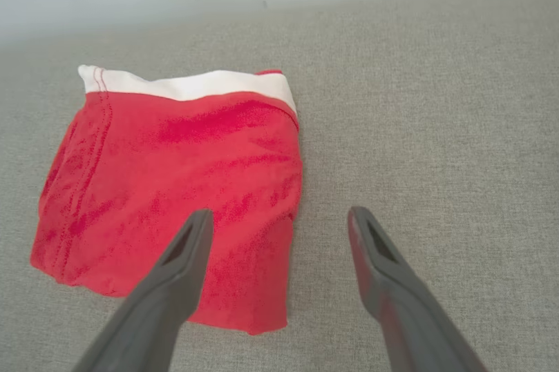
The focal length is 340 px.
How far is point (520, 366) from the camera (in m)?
0.182
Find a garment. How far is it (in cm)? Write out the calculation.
Position in the image: (174, 190)
Endpoints: (46, 177), (297, 206)
Size in the image = sqrt((297 - 46)^2 + (206 - 177)^2) = 253 px
Real size: about 16.7 cm
Distance = focal length * real size / size in the image = 340 * 16.7 / 253 = 22.4 cm
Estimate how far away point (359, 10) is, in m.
0.311
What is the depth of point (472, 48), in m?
0.266
